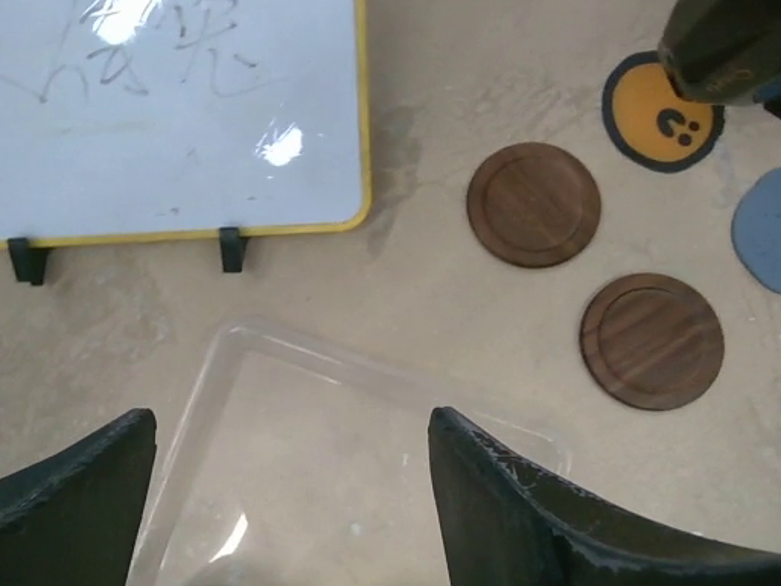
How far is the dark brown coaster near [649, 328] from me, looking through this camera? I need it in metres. 0.383 metres.
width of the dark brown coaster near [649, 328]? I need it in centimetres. 9.0 centimetres.
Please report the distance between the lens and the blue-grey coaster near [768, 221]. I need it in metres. 0.392 metres.
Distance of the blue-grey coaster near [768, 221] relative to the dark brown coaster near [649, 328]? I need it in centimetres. 11.1 centimetres.
